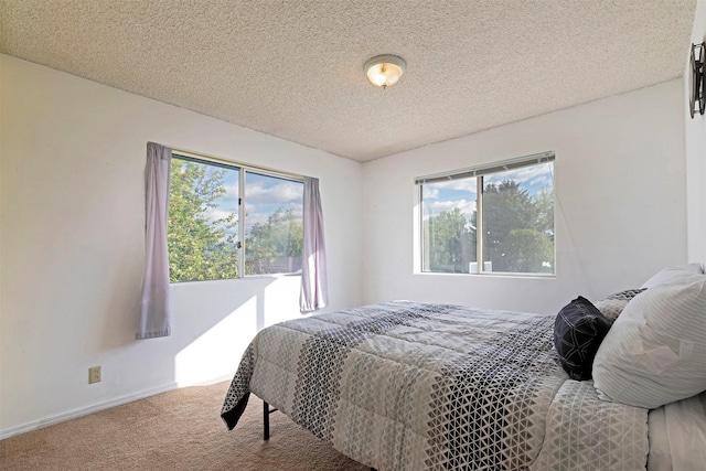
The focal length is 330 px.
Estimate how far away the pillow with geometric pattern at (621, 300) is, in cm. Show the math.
Endpoints: (610, 322), (645, 287)
Actual size ≈ 21.9 cm
Size in the image = √((645 - 610)² + (322 - 287)²) = 49 px
Distance = focal length × actual size / size in the image = 330 × 21.9 / 49 = 147.5 cm
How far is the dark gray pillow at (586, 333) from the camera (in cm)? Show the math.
Endpoints: (591, 302), (565, 371)
Actual size ≈ 27.3 cm
Size in the image = √((591 - 565)² + (371 - 302)²) = 74 px
Distance = focal length × actual size / size in the image = 330 × 27.3 / 74 = 121.7 cm
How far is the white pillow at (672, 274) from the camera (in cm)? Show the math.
Endpoints: (641, 285), (703, 273)
Actual size ≈ 32.0 cm
Size in the image = √((703 - 641)² + (285 - 273)²) = 63 px
Distance = focal length × actual size / size in the image = 330 × 32.0 / 63 = 167.6 cm
